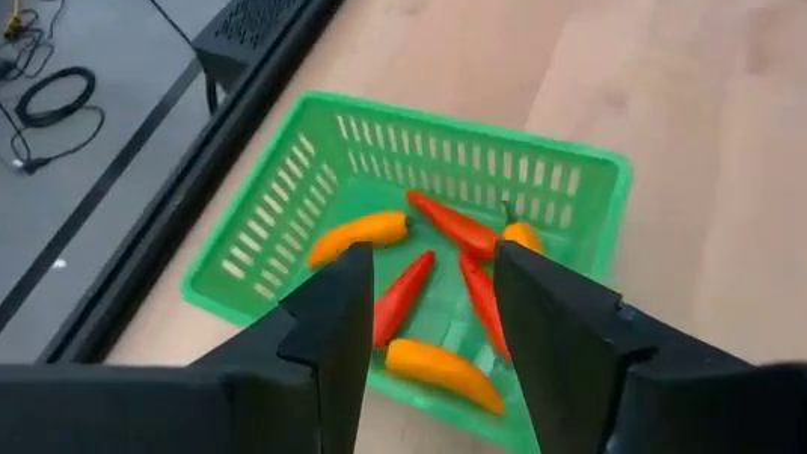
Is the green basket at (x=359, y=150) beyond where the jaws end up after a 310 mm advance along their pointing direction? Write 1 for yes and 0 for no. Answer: 0
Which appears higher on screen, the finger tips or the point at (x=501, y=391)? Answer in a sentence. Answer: In the photo, the finger tips appear higher than the point at (x=501, y=391).
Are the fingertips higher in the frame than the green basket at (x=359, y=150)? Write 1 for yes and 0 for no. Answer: 0.
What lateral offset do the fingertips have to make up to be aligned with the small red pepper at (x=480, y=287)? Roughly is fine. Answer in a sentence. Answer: Seen from the wrist camera, the small red pepper at (x=480, y=287) is offset from the fingertips by 3 cm right.
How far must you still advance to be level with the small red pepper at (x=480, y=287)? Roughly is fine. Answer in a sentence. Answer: In the pointing direction, the distance still to close between the jaws and the small red pepper at (x=480, y=287) is 9 cm.
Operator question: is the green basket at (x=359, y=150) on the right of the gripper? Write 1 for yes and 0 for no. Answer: 0
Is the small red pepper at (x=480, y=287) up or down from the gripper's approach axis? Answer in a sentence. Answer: In the gripper frame, pointing straight at the small red pepper at (x=480, y=287) requires the gripper to move down.
